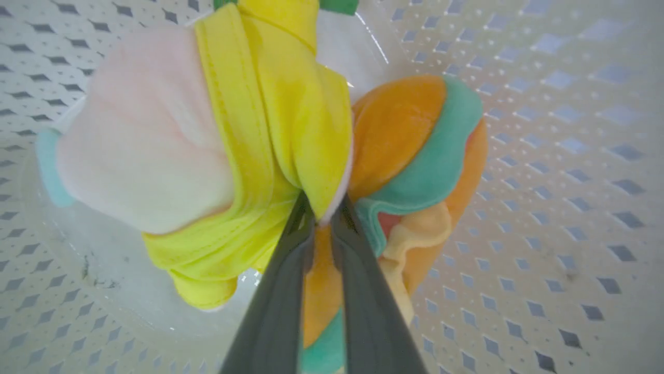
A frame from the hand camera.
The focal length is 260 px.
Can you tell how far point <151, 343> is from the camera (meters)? 0.171 meters.
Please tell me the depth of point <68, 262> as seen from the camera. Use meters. 0.162 meters.
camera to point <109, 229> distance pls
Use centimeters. 17.8 centimeters.
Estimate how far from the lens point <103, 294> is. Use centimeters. 17.0 centimeters.
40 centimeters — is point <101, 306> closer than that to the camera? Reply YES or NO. YES.
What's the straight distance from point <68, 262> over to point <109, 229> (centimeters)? 3.0 centimeters.
